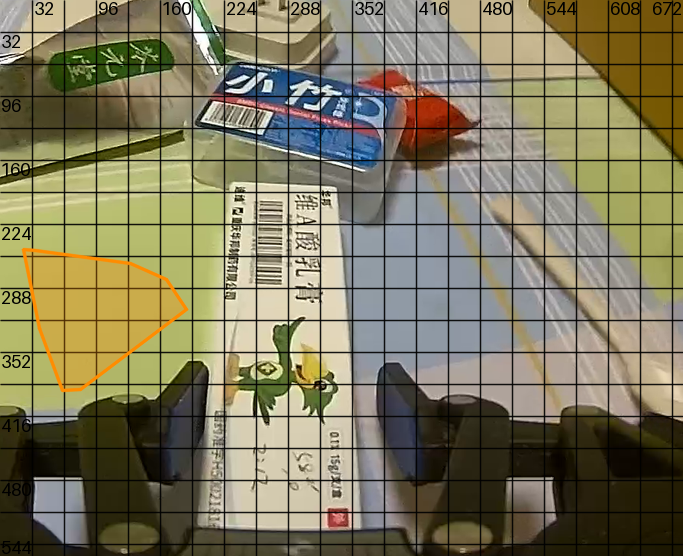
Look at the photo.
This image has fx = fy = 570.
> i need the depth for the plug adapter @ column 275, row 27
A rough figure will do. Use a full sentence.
Looking through the camera, the plug adapter @ column 275, row 27 is about 27 centimeters away.
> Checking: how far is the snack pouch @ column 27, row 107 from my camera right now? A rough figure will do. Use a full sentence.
The snack pouch @ column 27, row 107 appears at a camera distance of 21 centimeters.
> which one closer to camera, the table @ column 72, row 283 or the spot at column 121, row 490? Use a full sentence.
Out of the table @ column 72, row 283 and the spot at column 121, row 490, closest to the camera is the spot at column 121, row 490.
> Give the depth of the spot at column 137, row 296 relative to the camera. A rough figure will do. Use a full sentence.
The spot at column 137, row 296 has a depth from the camera of 19 centimeters.
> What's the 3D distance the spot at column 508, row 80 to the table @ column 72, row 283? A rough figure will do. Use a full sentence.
The estimated distance from the table @ column 72, row 283 to the spot at column 508, row 80 is 27 centimeters.
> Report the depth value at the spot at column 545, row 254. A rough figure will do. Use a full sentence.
In this image, the depth of the spot at column 545, row 254 is roughly 23 centimeters.
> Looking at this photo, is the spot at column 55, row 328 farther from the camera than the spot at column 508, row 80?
No
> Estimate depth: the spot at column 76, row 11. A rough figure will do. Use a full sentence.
Relative to the camera, the spot at column 76, row 11 sits at a depth of 32 centimeters.
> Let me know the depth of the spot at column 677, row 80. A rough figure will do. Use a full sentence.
The camera is separated from the spot at column 677, row 80 by 28 centimeters.
